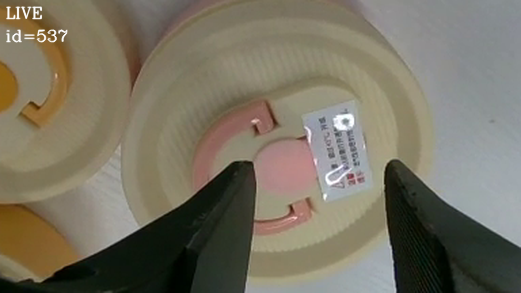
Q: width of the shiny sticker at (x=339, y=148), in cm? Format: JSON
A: {"value_cm": 2.0}
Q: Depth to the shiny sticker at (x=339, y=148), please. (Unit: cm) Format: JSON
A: {"value_cm": 19.5}
